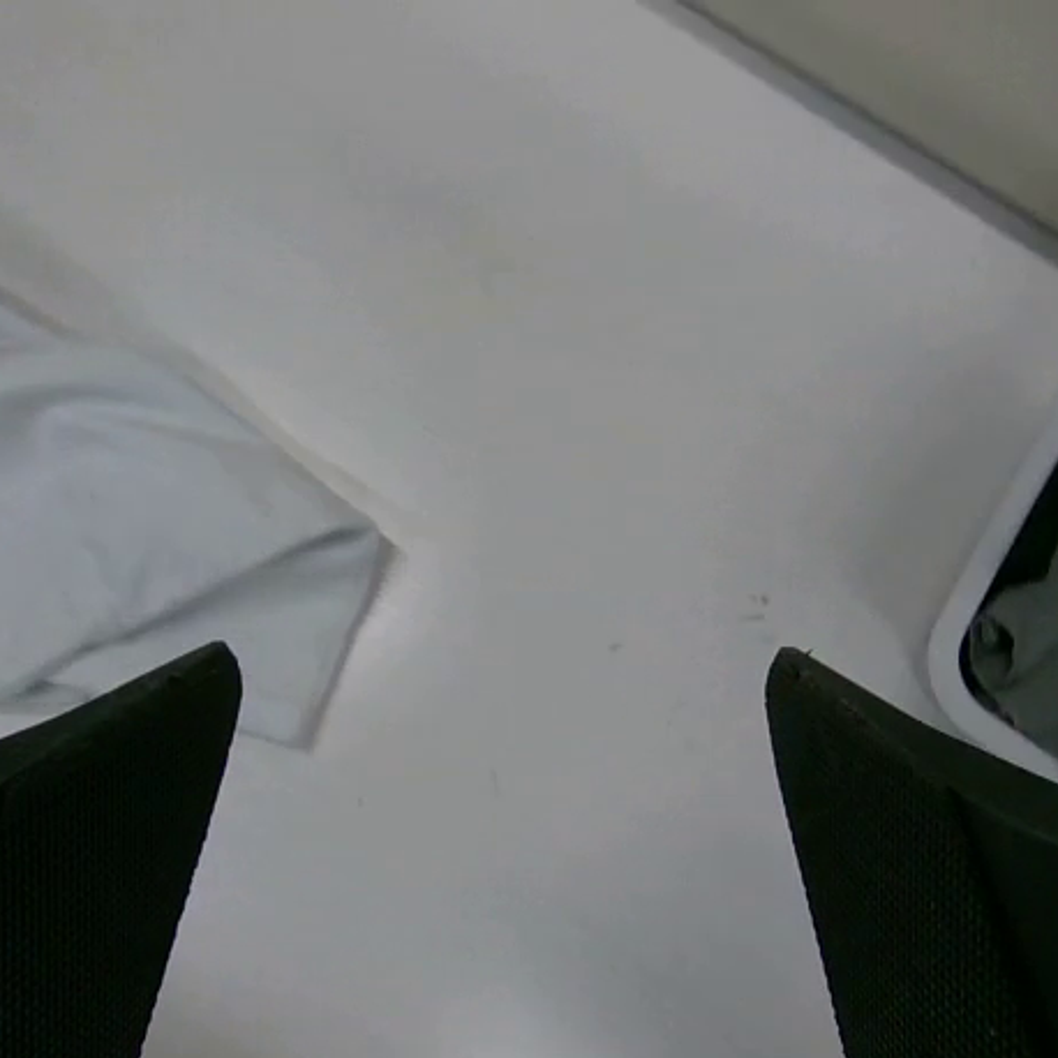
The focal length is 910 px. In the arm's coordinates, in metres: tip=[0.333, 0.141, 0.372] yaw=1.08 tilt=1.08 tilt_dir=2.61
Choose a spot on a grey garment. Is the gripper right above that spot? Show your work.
Grey garment: pixel (116, 525)
Spot straight below the gripper: (486, 718)
Offset right in the image: about -0.195 m
Offset up in the image: about 0.098 m
Image right, in the arm's axes = (cos(yaw), sin(yaw)) = (cos(1.08), sin(1.08)) = (0.471, 0.882)
Image up, in the arm's axes = (-sin(yaw), cos(yaw)) = (-0.882, 0.471)
Move = offset right * image right + offset up * image up = -0.195 * (0.471, 0.882) + 0.098 * (-0.882, 0.471) = (-0.178, -0.126) m
Goal = tip + move = (0.333, 0.141) + (-0.178, -0.126) = (0.155, 0.015) m
Length of the move = sqrt((-0.178)^2 + (-0.126)^2) = 0.218 m
Lined up (within 0.02 m)? 0.218 >= 0.02, so no
